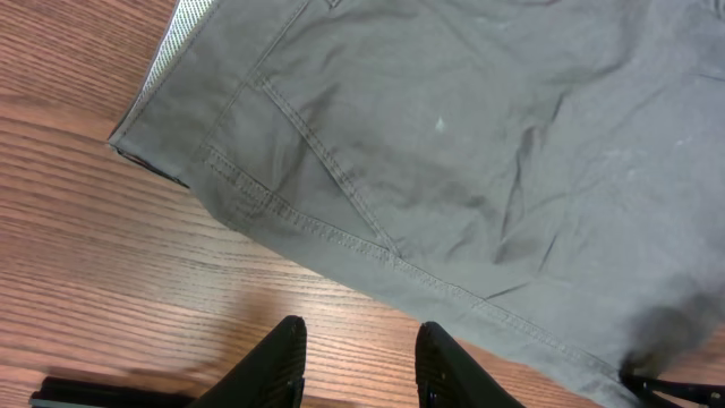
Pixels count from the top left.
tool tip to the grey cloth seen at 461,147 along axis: 6.6 inches
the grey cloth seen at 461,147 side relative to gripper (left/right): right
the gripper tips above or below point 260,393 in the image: above
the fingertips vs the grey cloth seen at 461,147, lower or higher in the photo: lower
